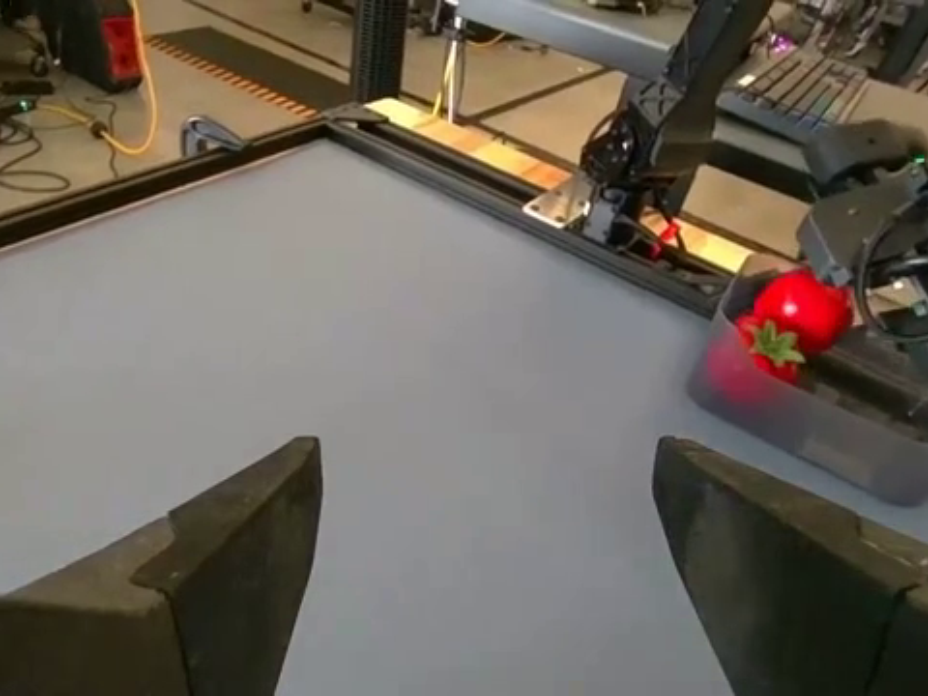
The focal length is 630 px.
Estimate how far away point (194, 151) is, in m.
0.688
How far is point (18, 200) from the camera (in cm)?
213.4
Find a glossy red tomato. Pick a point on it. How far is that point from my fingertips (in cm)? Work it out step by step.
Where the fingertips would meet: at (492, 464), depth ≈ 11.0 cm
Glossy red tomato: at (809, 308), depth ≈ 47.1 cm
Ahead = object depth - fingertip depth = 47.1 - 11.0 = 36.1 cm
Right of the fingertips ≈ 27.4 cm
Down from the fingertips ≈ -5.5 cm
Distance = √(ahead² + right² + down²) = √(36.1² + 27.4² + (-5.5)²) = 45.7 cm
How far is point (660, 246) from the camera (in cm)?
63.8
